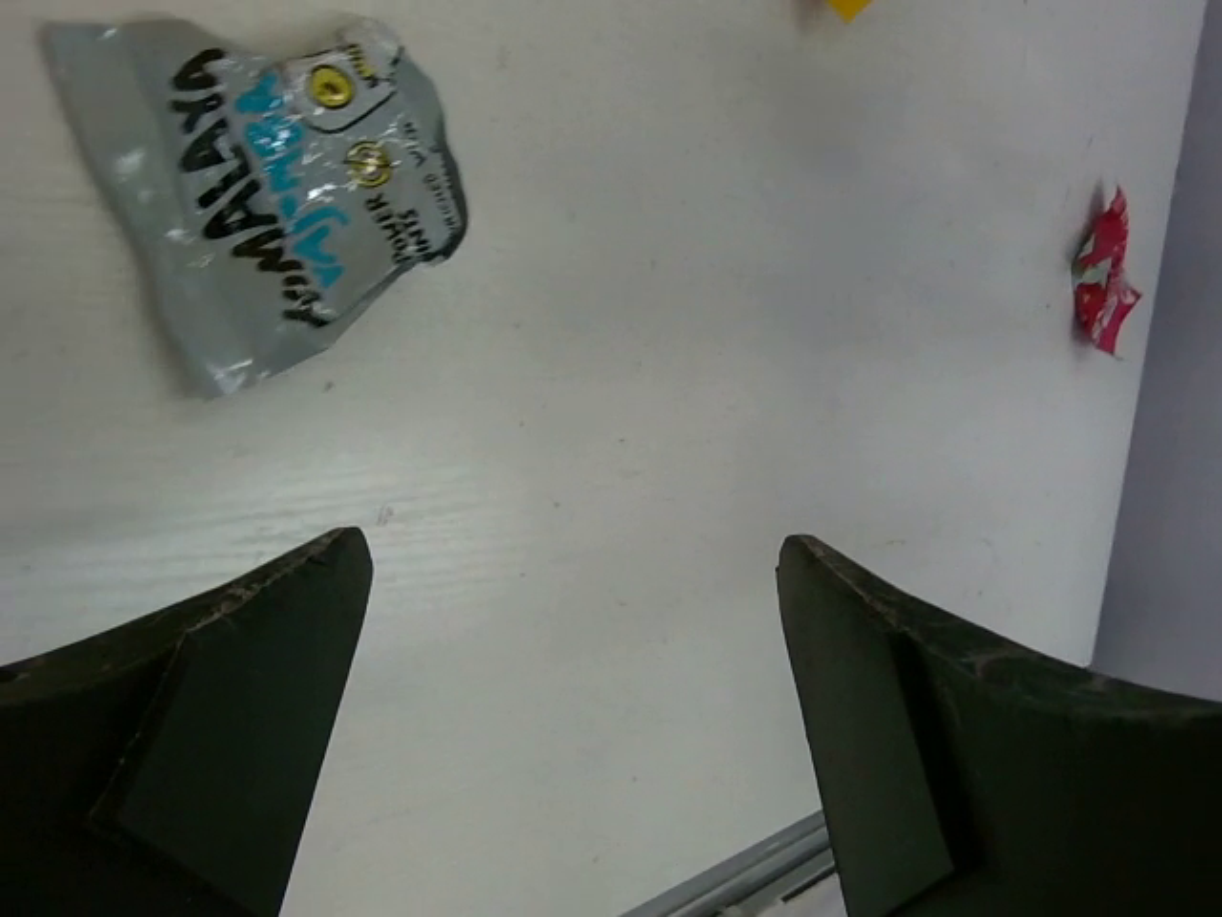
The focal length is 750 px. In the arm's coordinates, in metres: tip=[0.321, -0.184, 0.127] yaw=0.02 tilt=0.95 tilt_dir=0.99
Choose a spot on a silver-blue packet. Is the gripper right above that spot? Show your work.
Silver-blue packet: at (285, 182)
Spot straight below the gripper: (364, 476)
Gap right in the picture: about -0.024 m
Gap up in the picture: about 0.083 m
Picture right, in the arm's axes = (cos(yaw), sin(yaw)) = (cos(0.02), sin(0.02)) = (1.000, 0.020)
Picture up, in the arm's axes = (-sin(yaw), cos(yaw)) = (-0.020, 1.000)
Move = gap right * picture right + gap up * picture up = -0.024 * (1.000, 0.020) + 0.083 * (-0.020, 1.000) = (-0.026, 0.083) m
Target = tip + move = (0.321, -0.184) + (-0.026, 0.083) = (0.295, -0.101) m
Distance to move = sqrt((-0.026)^2 + 0.083^2) = 0.087 m
Lined up (within 0.02 m)? 0.087 >= 0.02, so no
